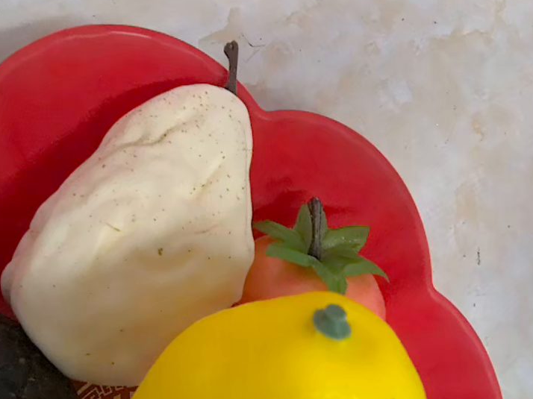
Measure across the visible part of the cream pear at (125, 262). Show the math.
True span ≈ 8.3 cm
Opposite edges: (40, 348), (251, 137)
Span in the image = √((251 - 40)² + (348 - 137)²) = 298 px
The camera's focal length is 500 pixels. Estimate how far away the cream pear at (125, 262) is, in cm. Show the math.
Distance from the camera = focal length · true span / span in the image = 500 · 8.3 / 298 = 13.9 cm
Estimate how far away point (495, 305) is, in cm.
26.9
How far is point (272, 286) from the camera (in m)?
0.16
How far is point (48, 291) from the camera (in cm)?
12.9
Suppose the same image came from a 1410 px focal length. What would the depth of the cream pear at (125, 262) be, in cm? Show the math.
Distance from the camera = focal length · true span / span in the image = 1410 · 8.3 / 298 = 39.3 cm
